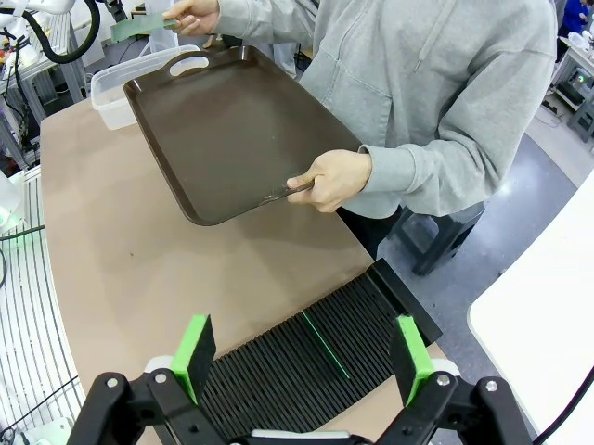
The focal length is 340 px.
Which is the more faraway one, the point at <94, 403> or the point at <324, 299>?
point at <324, 299>
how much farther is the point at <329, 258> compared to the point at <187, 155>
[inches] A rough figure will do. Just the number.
6
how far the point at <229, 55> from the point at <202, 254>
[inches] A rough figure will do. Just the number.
17
